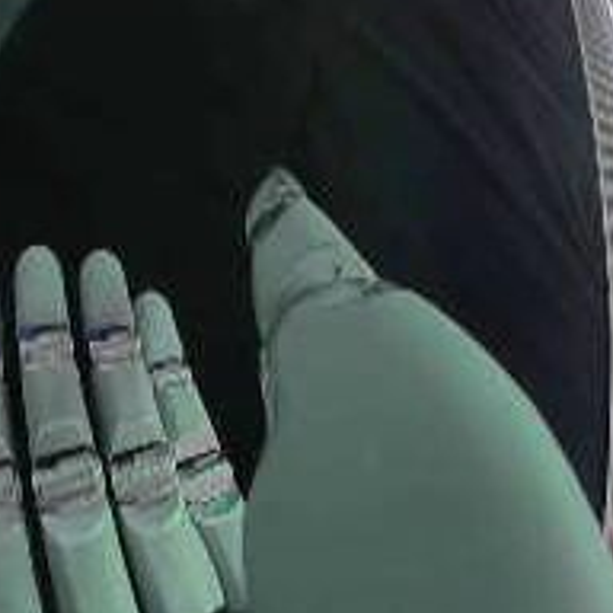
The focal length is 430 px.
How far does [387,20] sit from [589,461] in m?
1.337

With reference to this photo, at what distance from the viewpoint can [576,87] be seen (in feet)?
5.705

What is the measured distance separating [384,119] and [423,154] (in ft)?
0.411

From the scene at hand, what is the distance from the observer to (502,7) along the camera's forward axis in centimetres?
141.3

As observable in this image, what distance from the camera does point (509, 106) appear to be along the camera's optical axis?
4.252ft

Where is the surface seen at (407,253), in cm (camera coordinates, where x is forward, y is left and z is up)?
(92.3, -21.7, 9.3)

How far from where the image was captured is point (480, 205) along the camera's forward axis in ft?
3.636

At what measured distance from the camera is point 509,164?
122.9 cm

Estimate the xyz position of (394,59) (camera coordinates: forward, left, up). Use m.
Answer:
(0.995, -0.213, 0.487)

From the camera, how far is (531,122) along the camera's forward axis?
1373 millimetres

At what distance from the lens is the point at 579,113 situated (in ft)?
5.598

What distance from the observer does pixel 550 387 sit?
1208mm

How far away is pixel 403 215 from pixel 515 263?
0.459 metres

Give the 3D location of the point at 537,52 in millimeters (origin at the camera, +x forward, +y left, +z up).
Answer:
(1531, -933, 848)

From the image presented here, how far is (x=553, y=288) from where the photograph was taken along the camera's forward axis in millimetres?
1291
